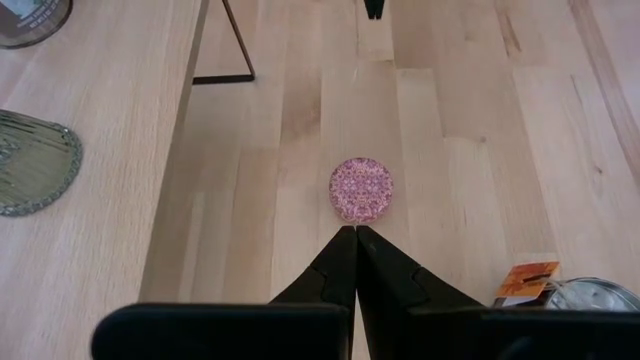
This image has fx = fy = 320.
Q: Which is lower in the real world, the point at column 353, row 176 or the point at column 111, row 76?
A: The point at column 353, row 176 is lower.
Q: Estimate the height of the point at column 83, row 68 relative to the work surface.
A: It's 146 millimetres up.
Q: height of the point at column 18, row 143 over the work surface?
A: It's 173 millimetres up.
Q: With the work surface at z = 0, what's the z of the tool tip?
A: The tips are 224 millimetres up.
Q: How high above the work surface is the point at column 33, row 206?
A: Its height is 151 millimetres.
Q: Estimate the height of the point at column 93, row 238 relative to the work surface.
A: It's 145 millimetres up.
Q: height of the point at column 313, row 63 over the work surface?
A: Its height is 0 millimetres.
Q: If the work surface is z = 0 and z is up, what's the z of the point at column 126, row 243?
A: It's 145 millimetres up.
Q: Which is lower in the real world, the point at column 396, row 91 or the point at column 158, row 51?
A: It's the point at column 396, row 91.
